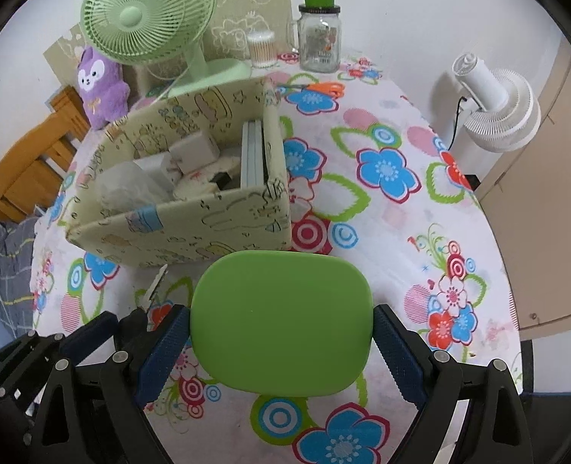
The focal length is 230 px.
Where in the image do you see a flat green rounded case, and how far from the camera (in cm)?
(280, 324), 10.3 cm

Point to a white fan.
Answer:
(500, 104)

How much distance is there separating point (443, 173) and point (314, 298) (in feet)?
0.862

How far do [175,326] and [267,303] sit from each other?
0.146 feet

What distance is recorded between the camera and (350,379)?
95mm

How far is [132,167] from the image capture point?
171mm

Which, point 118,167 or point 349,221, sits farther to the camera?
point 349,221

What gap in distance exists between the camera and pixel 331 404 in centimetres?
15.6

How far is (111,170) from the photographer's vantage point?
16.9cm

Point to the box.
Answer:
(184,225)

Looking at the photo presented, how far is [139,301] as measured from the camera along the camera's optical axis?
20.7 cm

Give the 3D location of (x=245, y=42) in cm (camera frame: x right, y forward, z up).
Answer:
(-8.8, 39.9, 43.4)

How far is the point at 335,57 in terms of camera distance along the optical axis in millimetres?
334

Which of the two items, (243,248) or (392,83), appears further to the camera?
(392,83)

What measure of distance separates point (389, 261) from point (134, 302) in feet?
0.877

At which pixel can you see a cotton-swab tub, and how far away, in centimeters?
[262,48], 35.7 centimeters

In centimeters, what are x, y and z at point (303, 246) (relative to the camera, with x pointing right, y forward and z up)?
(1.7, 22.0, -1.4)

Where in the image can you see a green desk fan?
(145, 20)

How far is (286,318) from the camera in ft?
0.341

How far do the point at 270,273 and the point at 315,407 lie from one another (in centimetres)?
14.0

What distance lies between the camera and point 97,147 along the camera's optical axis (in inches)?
7.14

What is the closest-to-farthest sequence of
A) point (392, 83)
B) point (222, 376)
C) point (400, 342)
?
1. point (400, 342)
2. point (222, 376)
3. point (392, 83)
